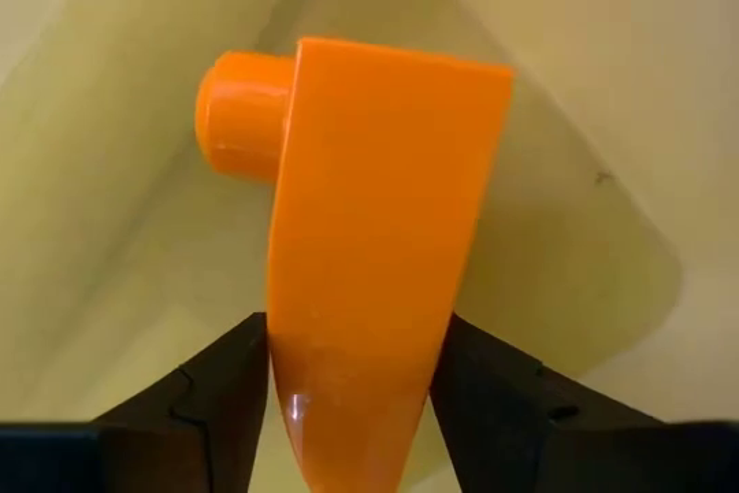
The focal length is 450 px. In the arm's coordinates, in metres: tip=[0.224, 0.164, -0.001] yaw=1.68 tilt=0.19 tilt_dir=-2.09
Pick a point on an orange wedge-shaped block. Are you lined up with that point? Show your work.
Orange wedge-shaped block: at (359, 122)
Spot straight below the gripper: (347, 328)
Gap right in the picture ~ 0.003 m
Gap up in the picture ~ 0.048 m
Picture right, in the arm's axes = (cos(yaw), sin(yaw)) = (cos(1.68), sin(1.68)) = (-0.109, 0.994)
Picture up, in the arm's axes = (-sin(yaw), cos(yaw)) = (-0.994, -0.109)
Move = gap right * picture right + gap up * picture up = 0.003 * (-0.109, 0.994) + 0.048 * (-0.994, -0.109) = (-0.048, -0.002) m
New position = tip + move = (0.224, 0.164) + (-0.048, -0.002) = (0.176, 0.162) m
Distance to move = sqrt((-0.048)**2 + (-0.002)**2) = 0.048 m
Lined up (within 0.02 m)? 0.048 >= 0.02, so no
